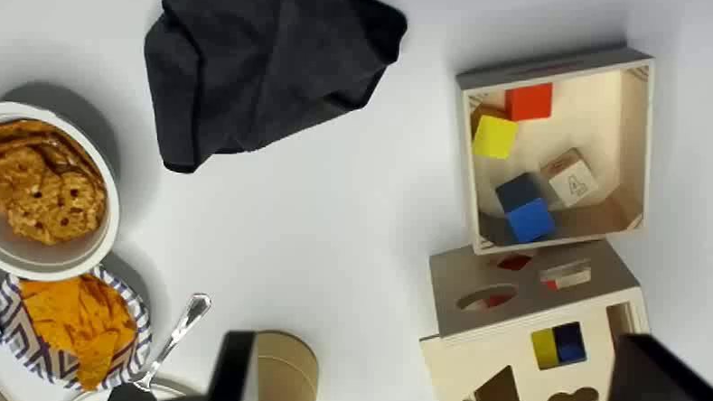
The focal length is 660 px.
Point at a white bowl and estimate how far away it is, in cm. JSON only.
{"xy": [34, 260], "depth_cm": 59.5}
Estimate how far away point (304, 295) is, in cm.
63.9
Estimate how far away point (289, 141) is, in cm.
57.3
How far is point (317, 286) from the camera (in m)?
0.633
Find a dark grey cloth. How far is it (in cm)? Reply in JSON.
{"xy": [271, 43], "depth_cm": 50.3}
